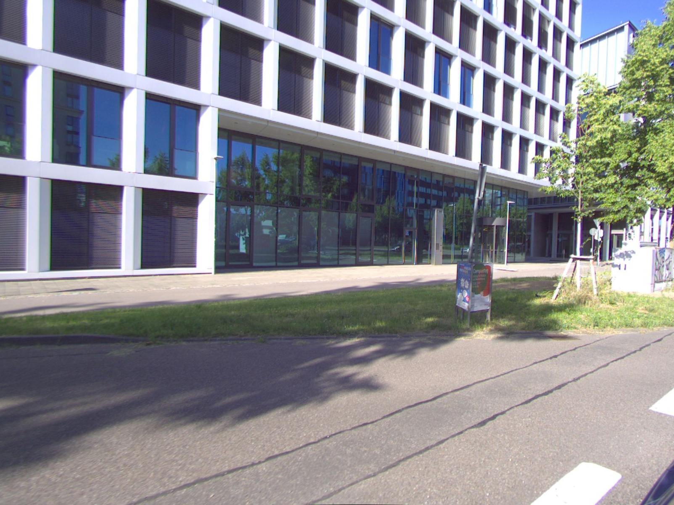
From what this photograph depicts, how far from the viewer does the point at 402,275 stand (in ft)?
64.7

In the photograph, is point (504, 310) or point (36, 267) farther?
point (36, 267)

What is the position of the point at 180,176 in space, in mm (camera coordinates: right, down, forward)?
(-6090, -2873, 16713)

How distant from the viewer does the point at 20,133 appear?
44.9 feet

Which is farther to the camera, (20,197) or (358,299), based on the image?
(20,197)

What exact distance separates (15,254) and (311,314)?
35.4 feet

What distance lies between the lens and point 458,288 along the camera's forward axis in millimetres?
8109

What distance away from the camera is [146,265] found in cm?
1606

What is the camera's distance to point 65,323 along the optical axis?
24.1 feet

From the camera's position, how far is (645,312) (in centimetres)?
863

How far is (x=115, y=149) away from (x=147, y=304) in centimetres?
741

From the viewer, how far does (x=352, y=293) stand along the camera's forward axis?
1311 centimetres

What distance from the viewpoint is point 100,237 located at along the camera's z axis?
15083 mm

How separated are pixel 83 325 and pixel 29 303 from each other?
15.0ft

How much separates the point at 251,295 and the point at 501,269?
1861 centimetres

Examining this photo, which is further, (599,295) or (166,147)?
(166,147)

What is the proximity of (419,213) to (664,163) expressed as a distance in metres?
16.3

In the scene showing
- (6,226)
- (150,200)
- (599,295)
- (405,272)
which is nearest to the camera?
(599,295)

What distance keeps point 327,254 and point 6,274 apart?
97.0ft

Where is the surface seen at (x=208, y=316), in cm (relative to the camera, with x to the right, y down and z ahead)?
(-257, 125, 859)

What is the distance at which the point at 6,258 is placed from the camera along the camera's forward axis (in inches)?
535

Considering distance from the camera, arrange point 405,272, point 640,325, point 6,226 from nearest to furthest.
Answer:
1. point 640,325
2. point 6,226
3. point 405,272

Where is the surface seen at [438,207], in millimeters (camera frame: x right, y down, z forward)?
(6879, -2922, 27915)
